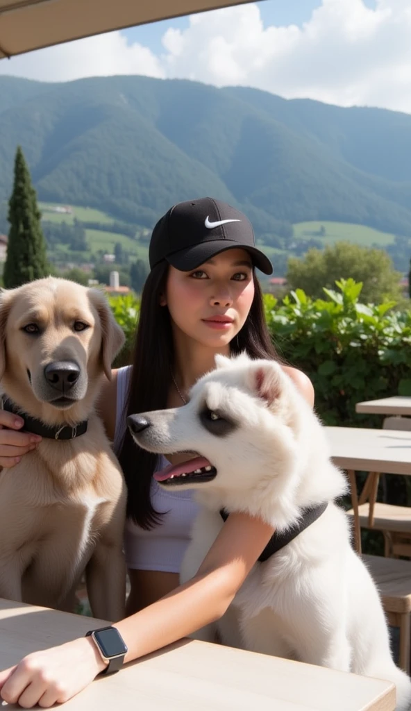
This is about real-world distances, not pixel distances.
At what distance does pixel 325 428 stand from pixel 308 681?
3.50 m

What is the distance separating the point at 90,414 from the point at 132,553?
0.54 m

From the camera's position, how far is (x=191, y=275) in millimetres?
2436

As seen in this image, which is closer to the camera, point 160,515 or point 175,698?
point 175,698

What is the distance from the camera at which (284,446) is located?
1774mm

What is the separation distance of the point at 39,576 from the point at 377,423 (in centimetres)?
416

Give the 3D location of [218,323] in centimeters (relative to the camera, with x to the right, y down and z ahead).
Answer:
(5, -11, 244)

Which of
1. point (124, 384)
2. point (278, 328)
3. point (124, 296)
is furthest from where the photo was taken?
point (124, 296)

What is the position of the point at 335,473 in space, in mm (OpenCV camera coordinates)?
(377, 340, 1994)

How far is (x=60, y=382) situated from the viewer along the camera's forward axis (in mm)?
2152

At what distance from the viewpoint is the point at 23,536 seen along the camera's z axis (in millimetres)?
2092

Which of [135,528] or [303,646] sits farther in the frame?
[135,528]

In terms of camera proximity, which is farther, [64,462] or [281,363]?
[281,363]

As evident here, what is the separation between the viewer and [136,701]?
1.13 meters

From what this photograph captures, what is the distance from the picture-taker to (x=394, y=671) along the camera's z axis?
6.75 ft

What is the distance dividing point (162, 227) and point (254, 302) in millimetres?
505

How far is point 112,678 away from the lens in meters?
1.23

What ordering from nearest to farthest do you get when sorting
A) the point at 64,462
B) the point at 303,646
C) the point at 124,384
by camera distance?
the point at 303,646 < the point at 64,462 < the point at 124,384

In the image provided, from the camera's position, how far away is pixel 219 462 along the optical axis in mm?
1803

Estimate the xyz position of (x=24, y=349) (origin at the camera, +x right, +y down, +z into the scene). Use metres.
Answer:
(-0.61, -0.02, 2.32)

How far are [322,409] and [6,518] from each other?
438 centimetres

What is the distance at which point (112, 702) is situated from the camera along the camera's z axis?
113 centimetres

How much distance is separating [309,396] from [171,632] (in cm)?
115
